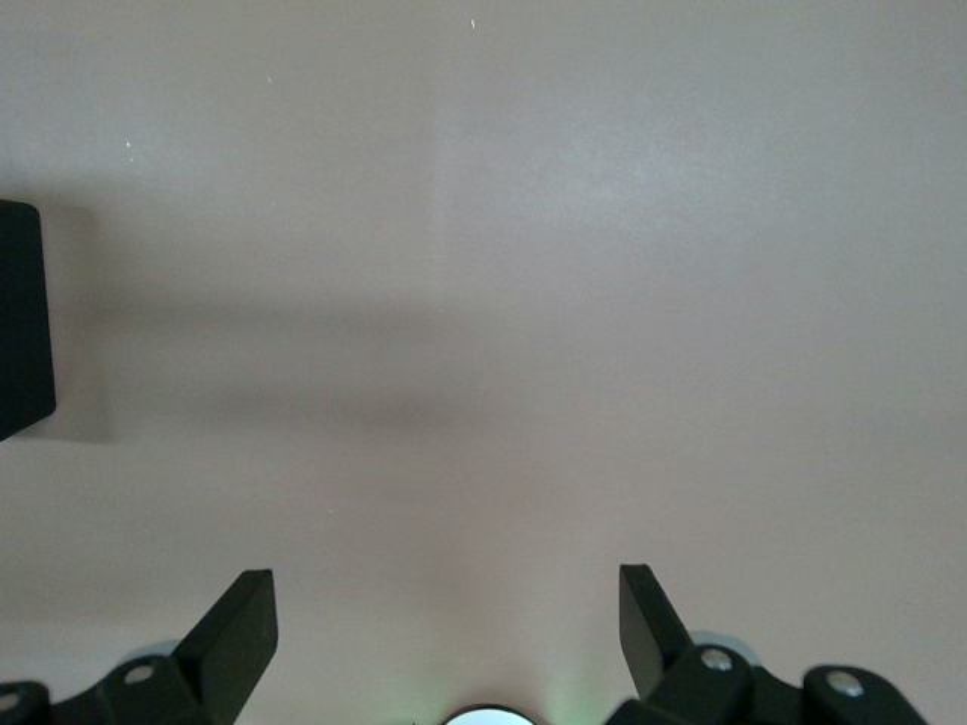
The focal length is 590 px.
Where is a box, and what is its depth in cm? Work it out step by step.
Location: (24, 316)
Edges: (28, 204), (28, 426)
Size in the image = 426 - 204 = 222 px
Actual size ~ 22.4 cm
Distance from the camera = focal length * actual size / size in the image = 590 * 22.4 / 222 = 59.5 cm
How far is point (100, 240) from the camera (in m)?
0.597
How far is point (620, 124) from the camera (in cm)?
54.8
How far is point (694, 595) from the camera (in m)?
0.659
